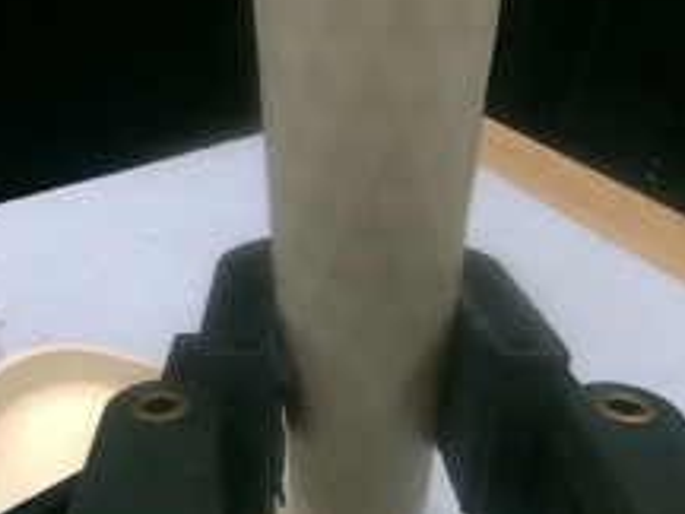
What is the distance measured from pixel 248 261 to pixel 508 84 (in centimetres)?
136.2

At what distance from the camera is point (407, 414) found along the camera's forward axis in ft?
0.30

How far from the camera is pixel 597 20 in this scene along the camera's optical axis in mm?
1305

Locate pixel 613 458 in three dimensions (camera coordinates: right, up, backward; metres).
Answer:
(0.025, -0.018, -0.064)

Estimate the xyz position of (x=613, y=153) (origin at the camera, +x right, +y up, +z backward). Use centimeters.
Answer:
(56.1, 21.4, -148.1)

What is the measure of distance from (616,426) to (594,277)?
300 millimetres

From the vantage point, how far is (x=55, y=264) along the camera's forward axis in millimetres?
320

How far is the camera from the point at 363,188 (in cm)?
7.2

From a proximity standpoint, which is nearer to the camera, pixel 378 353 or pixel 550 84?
pixel 378 353

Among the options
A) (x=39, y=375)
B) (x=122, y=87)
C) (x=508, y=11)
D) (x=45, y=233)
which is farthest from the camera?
(x=508, y=11)

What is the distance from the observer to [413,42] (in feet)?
0.21

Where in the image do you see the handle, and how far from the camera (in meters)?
[372,217], 0.074 meters

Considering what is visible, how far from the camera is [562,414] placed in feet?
0.24

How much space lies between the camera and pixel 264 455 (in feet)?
0.26

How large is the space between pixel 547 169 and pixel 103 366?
348 mm

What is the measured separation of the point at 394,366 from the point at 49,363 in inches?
7.34

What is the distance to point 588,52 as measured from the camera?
134.2 cm

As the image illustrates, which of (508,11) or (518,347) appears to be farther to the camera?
(508,11)
